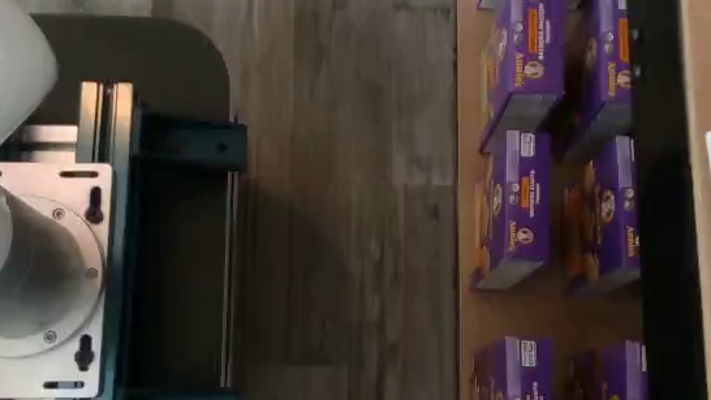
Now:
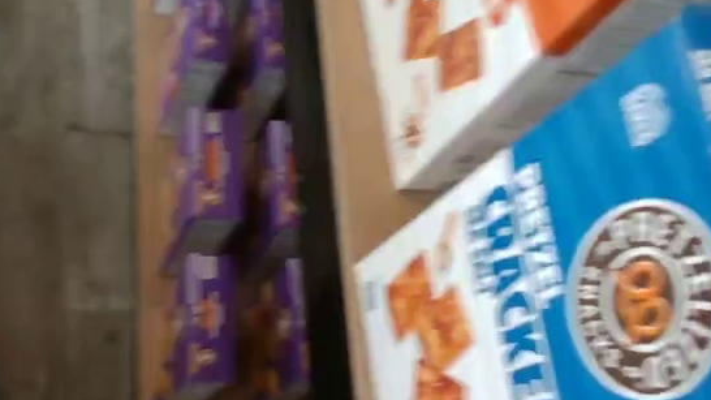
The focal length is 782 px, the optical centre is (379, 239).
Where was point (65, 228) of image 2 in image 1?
[392, 107]
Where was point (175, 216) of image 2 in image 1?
[493, 92]
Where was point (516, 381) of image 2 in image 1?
out of view
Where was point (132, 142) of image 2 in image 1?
[452, 19]
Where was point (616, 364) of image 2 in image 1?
out of view
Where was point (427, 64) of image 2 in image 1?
out of view
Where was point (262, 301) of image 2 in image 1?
[582, 183]
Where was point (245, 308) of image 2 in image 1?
[564, 188]
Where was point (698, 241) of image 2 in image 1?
out of view
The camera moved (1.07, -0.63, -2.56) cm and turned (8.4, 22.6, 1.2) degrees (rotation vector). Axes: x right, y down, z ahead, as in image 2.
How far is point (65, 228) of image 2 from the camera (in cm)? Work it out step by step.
Same point in image 1: (392, 107)
Lens distortion: small
Corrected for the turn = (392, 107) rotated by (-8.4, -22.6, -1.2) degrees = (68, 222)
Shift in y = 222 - 228 = -6 px, too small to triangulate
Depth by eye ~ 107.2 cm
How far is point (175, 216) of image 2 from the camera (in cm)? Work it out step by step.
Same point in image 1: (493, 92)
Lens distortion: small
Corrected for the turn = (493, 92) rotated by (-8.4, -22.6, -1.2) degrees = (178, 209)
Shift in y = 209 - 216 = -7 px, too small to triangulate
Depth by eye ~ 93.5 cm
